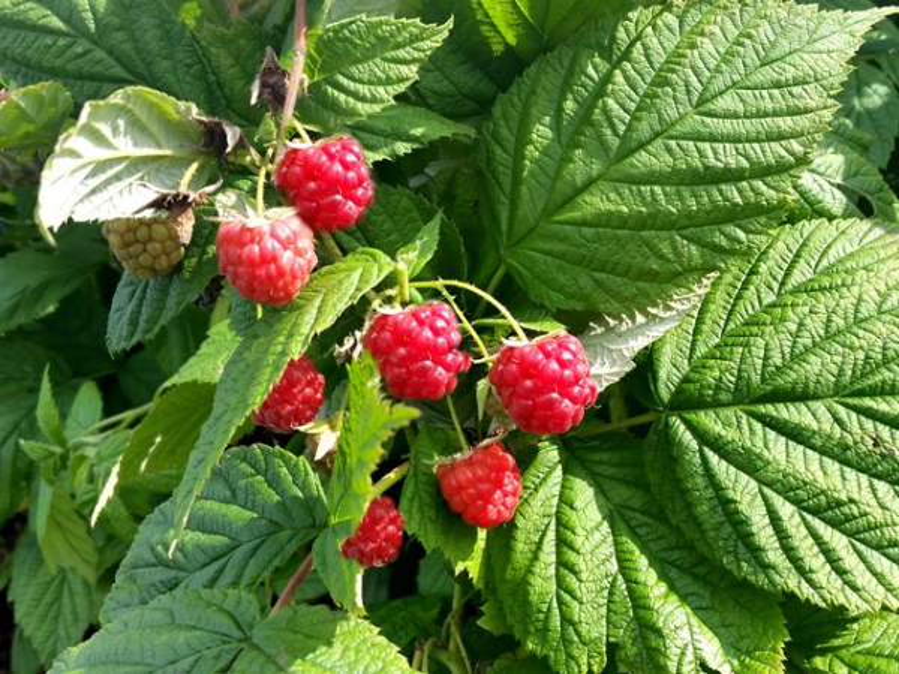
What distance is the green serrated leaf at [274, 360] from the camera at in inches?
10.7in.

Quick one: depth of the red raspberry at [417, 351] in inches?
10.9in.

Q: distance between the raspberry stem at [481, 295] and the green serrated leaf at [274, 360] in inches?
1.9in.

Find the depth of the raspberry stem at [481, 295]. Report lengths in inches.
11.9in.

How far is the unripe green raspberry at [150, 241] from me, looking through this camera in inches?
11.9in.

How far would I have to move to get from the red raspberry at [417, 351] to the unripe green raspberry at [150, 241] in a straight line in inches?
2.4in.

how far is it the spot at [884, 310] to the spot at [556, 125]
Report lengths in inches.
3.0in.

